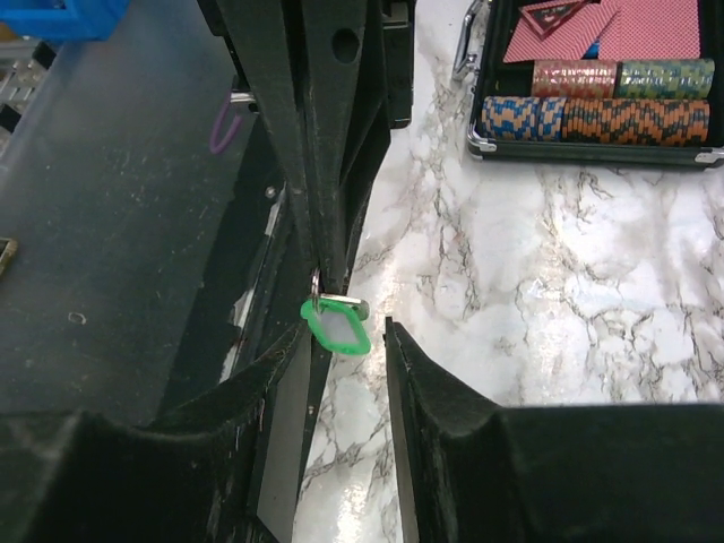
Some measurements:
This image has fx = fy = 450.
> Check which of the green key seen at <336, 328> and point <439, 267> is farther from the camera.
Point <439, 267>.
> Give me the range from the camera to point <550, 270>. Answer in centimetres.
Around 37.1 centimetres.
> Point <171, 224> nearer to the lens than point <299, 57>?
No.
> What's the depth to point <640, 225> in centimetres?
Around 36.7 centimetres.
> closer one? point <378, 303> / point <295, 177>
Point <295, 177>.
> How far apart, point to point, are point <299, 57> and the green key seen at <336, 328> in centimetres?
Around 9.5 centimetres.
